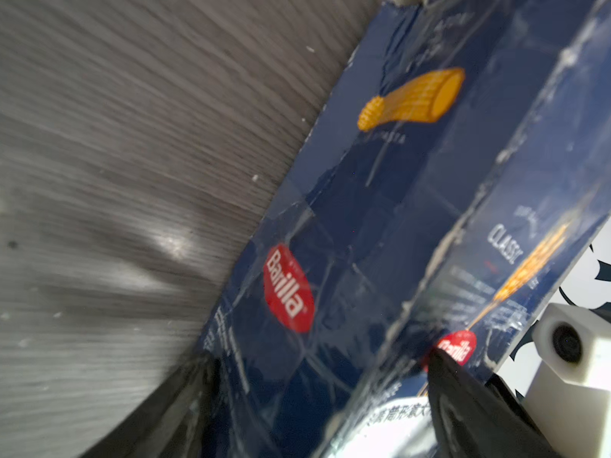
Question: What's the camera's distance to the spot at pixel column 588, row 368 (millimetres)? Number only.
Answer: 123

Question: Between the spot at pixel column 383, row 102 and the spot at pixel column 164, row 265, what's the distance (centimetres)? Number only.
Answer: 9.1

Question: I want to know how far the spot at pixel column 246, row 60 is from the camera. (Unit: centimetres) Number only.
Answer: 7.8

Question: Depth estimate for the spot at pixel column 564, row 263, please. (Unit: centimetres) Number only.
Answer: 13.2

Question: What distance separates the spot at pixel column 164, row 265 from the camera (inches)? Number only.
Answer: 3.7

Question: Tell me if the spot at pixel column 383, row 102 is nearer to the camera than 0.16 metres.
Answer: yes

